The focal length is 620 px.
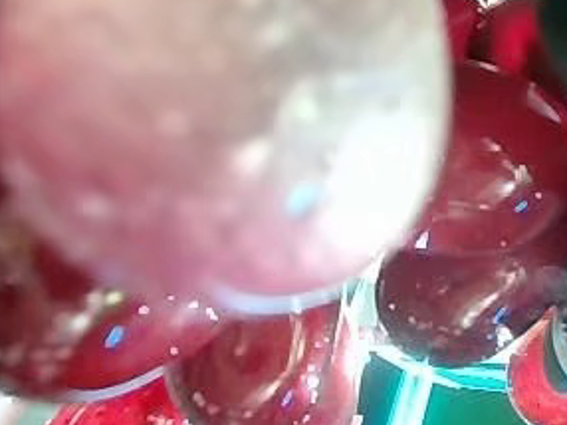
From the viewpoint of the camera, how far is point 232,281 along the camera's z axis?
65 millimetres

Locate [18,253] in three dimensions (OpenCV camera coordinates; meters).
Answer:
(-0.026, 0.004, 0.071)

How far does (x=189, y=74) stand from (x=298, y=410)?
0.151 feet

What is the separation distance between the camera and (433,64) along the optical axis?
6.0 cm

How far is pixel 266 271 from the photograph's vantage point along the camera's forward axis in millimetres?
63

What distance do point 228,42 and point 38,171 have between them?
2.4 cm

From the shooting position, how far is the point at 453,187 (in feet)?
0.22

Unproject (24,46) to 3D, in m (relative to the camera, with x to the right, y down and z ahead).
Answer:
(-0.024, -0.016, 0.066)

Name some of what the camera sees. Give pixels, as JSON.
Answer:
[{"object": "grapes", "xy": [205, 70]}]

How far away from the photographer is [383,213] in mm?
62

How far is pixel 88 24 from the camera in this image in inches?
2.44

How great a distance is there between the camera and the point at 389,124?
59mm

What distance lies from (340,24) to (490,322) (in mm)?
42

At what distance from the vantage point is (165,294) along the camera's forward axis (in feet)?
0.23

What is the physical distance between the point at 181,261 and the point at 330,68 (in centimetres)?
2.4
